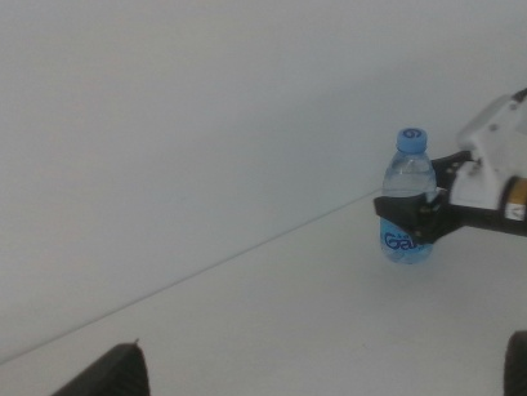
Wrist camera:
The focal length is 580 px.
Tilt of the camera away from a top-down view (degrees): 55
